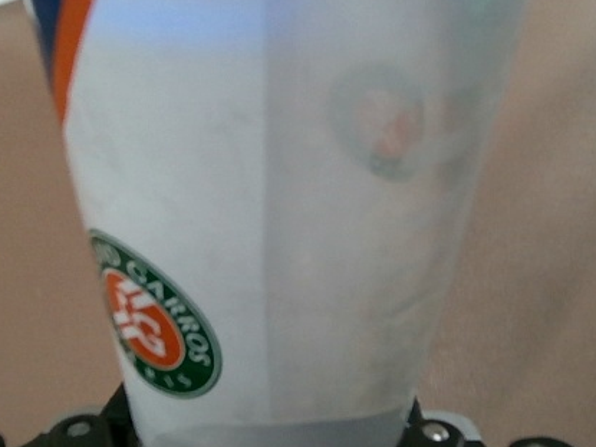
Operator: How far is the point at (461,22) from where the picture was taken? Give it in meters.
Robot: 0.062m
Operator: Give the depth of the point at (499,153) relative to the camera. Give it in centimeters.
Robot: 33.4cm
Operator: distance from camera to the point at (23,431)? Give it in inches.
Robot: 8.3in
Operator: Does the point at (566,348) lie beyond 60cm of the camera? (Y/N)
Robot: N
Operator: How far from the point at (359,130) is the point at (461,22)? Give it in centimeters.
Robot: 1.7cm
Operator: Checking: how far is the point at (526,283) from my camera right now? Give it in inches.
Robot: 10.5in
